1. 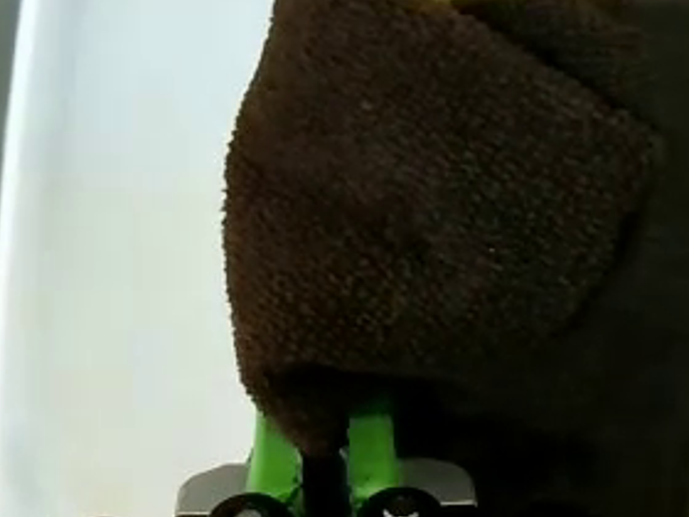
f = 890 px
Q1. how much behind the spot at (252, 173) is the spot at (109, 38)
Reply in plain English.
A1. Just about 5.8cm.

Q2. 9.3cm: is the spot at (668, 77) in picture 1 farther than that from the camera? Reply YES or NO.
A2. YES.

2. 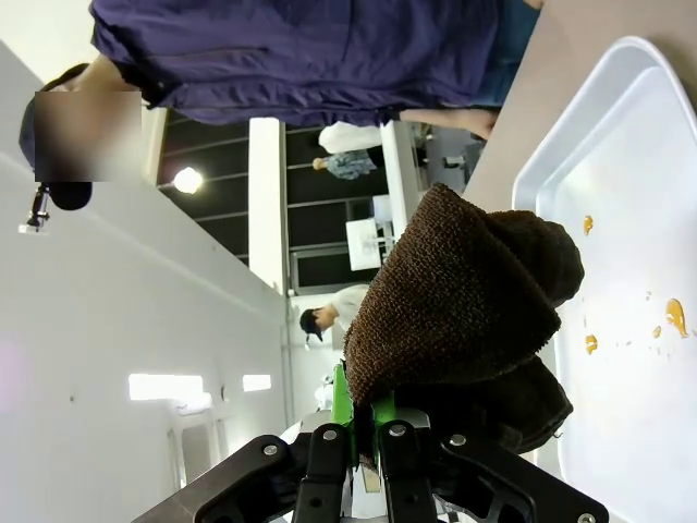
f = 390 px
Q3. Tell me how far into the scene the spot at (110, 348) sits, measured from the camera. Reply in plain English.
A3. The camera is 208.6cm from the spot at (110, 348).

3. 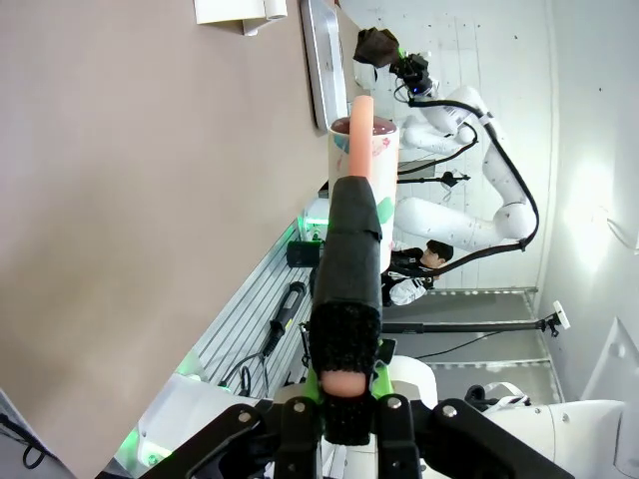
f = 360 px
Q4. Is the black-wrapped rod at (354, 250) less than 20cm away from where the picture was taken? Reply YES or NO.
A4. YES.

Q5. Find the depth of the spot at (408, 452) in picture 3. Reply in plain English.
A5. Estimated at 7.8cm.

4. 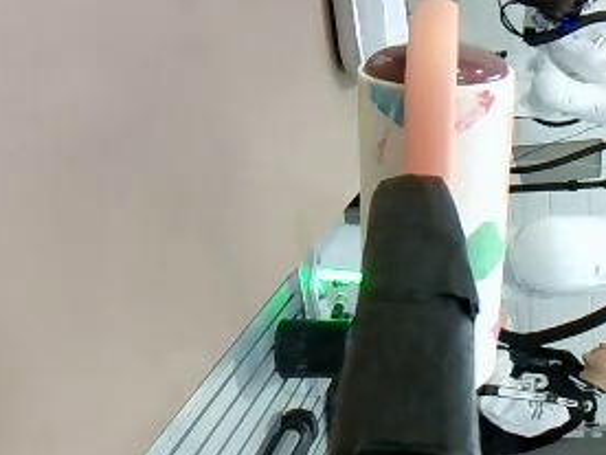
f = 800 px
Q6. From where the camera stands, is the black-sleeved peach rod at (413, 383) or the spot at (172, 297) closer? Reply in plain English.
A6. The black-sleeved peach rod at (413, 383) is closest.

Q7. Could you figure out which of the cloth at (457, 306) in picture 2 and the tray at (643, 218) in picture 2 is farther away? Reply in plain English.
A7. The tray is further away.

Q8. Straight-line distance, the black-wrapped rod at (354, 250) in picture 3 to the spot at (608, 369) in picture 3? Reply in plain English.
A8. Around 325.4cm, point to point.

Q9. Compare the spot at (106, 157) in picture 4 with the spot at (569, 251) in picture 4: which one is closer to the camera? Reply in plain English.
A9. The spot at (106, 157) in picture 4.

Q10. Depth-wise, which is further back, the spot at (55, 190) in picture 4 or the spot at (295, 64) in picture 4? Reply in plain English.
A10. Farther: the spot at (295, 64) in picture 4

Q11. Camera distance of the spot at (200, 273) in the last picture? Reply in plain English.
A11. Somewhere near 51.2cm.

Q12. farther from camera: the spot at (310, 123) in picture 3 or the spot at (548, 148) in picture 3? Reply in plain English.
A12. It would be the spot at (548, 148) in picture 3.

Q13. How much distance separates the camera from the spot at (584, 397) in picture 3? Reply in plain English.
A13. Roughly 245.8cm.

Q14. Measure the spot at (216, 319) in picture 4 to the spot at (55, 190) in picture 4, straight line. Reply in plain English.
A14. Approximately 19.0cm.

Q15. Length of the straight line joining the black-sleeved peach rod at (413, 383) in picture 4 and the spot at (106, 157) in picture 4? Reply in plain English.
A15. Around 34.3cm, point to point.

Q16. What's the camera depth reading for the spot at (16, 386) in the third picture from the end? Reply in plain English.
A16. About 129.3cm.

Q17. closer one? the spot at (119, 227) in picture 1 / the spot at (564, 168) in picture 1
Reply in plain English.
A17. The closer one is the spot at (564, 168) in picture 1.

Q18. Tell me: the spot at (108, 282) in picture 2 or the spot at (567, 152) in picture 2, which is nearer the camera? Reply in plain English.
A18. The closer one is the spot at (567, 152) in picture 2.

